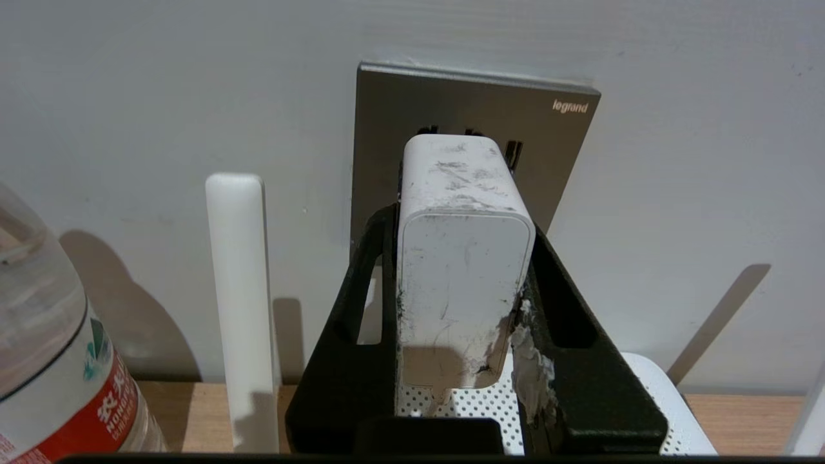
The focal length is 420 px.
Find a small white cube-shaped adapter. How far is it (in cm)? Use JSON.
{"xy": [463, 258], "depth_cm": 9.3}
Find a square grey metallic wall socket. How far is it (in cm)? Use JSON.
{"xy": [474, 109], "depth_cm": 14.7}
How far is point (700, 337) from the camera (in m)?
0.246
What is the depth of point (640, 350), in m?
0.251
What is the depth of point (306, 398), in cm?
6.9
